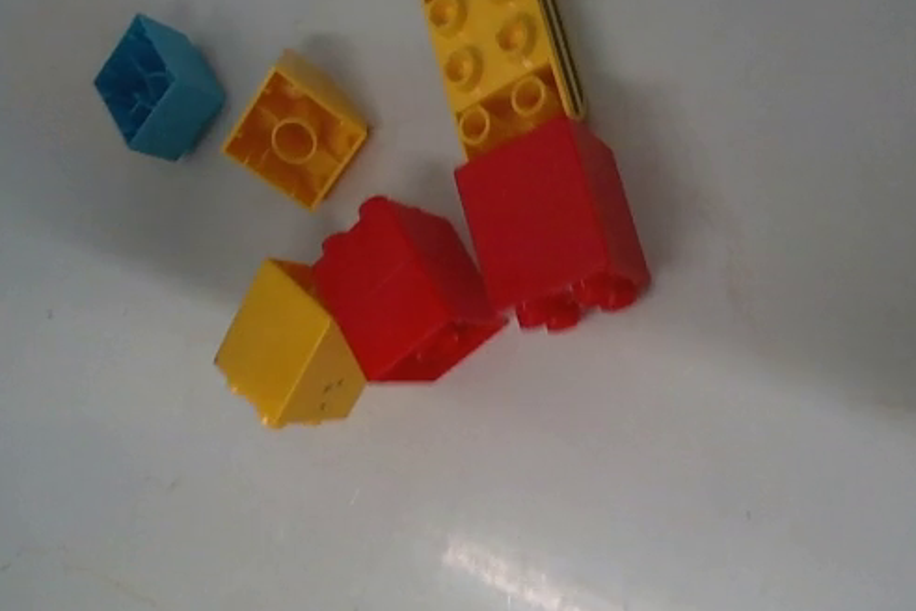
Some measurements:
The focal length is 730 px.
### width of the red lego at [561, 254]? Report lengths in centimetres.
My estimate is 3.9 cm.

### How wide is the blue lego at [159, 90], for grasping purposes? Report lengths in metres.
Close to 0.040 m.

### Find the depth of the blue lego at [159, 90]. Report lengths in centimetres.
About 25.2 cm.

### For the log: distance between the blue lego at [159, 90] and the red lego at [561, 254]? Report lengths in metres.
That's roughly 0.176 m.

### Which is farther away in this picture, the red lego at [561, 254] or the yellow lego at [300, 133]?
The yellow lego, I'd say.

